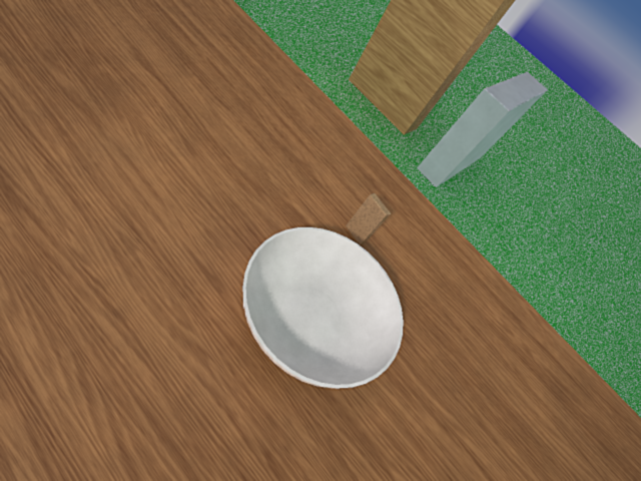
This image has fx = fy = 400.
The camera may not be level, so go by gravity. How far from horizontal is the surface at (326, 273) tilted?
31°
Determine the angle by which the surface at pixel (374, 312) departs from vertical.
45°
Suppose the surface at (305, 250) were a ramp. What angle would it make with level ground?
49°
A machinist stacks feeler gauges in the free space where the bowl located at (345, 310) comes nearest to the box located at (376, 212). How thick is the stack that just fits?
1.9 in
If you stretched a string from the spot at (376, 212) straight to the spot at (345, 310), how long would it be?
5.0 in
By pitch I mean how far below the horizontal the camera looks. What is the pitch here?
47°
